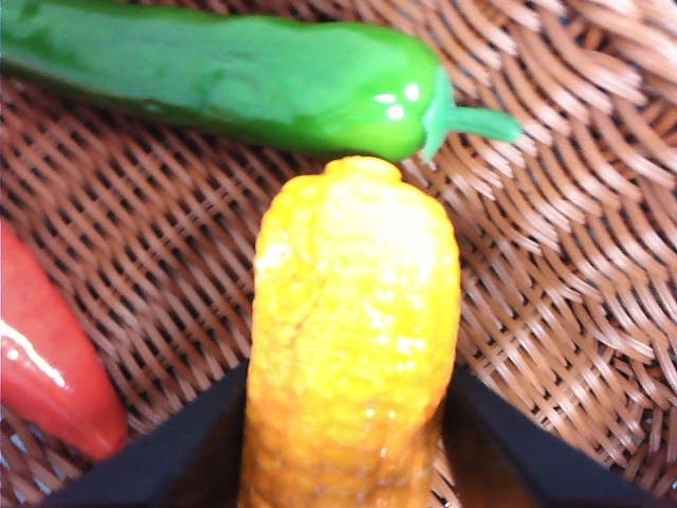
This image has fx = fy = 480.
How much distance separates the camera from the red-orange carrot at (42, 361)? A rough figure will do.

Roughly 12 centimetres from the viewpoint.

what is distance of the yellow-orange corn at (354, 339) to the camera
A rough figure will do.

Maybe 9 centimetres.

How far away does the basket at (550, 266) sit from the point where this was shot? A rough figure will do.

Somewhere near 14 centimetres.

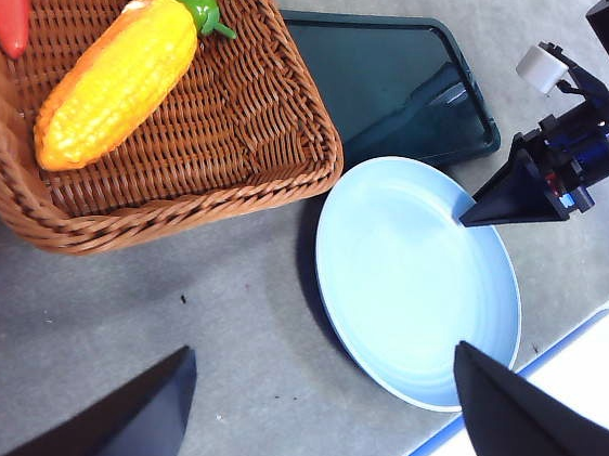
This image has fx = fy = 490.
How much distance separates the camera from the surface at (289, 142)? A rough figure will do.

Roughly 34 centimetres from the viewpoint.

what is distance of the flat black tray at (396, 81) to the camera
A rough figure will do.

Maybe 48 centimetres.

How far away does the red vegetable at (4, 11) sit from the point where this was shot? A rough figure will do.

Somewhere near 28 centimetres.

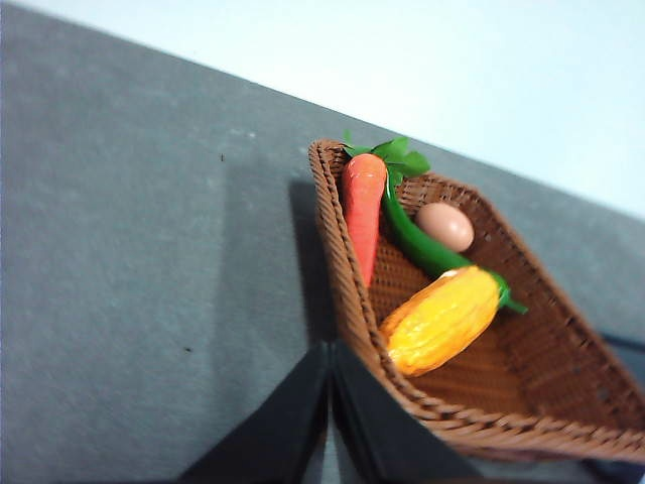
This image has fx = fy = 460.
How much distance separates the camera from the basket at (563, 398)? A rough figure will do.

Roughly 31 centimetres from the viewpoint.

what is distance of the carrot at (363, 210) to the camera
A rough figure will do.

Maybe 37 centimetres.

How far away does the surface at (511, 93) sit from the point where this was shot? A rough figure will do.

Somewhere near 77 centimetres.

